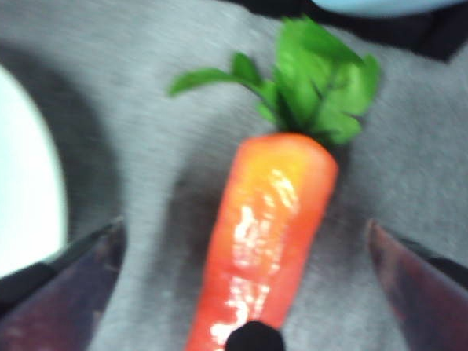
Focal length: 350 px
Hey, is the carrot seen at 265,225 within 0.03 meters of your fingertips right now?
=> yes
